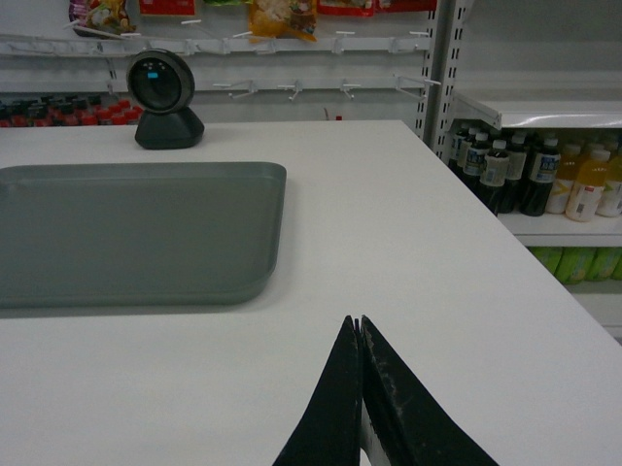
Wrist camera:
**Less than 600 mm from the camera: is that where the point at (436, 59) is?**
nope

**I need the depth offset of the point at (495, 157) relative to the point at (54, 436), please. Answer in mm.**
It's 780 mm farther away.

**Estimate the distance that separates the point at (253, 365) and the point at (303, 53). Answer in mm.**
Just about 1053 mm.

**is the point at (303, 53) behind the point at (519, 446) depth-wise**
yep

